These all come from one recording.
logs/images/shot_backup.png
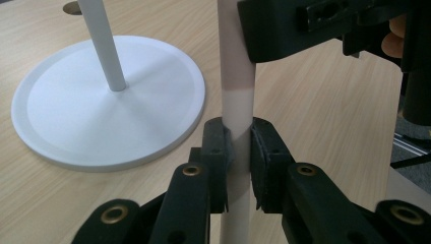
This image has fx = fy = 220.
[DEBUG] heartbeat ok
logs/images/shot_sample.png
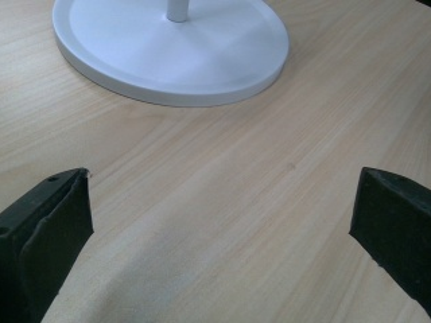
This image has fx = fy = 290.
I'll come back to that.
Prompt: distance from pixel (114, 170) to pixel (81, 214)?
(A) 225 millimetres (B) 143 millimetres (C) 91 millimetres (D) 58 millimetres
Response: C

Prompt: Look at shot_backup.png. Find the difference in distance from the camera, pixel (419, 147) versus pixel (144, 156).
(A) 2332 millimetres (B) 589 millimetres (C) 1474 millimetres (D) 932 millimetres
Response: D

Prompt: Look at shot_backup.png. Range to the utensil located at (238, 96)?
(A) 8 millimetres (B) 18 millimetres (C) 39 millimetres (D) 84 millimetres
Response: D

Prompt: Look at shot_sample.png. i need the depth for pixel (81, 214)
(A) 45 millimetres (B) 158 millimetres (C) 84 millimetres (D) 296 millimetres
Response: C

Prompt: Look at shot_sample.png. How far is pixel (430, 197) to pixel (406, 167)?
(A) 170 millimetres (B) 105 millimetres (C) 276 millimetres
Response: A

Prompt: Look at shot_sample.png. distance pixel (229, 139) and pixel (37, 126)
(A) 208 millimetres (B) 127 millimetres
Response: B

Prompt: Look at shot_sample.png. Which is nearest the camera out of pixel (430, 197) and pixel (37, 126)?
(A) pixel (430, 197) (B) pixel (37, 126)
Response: A

